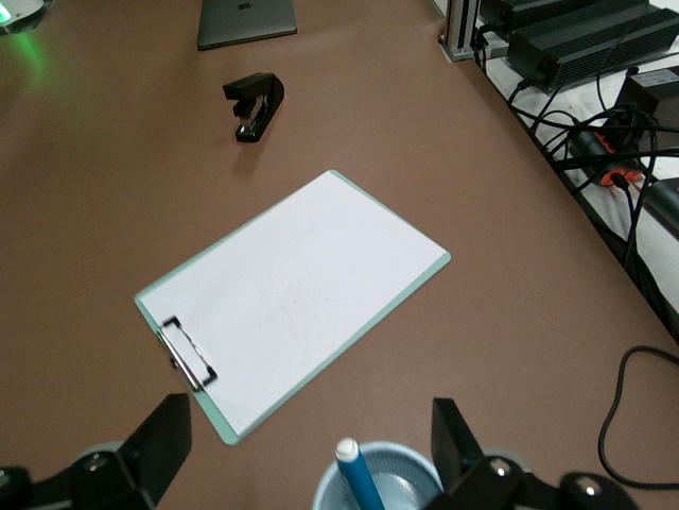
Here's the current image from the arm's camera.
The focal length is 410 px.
How far must the jaws travel forward to reach the level of the blue marker?
3.0 in
Would the gripper have to move left or right to meet the blue marker?
right
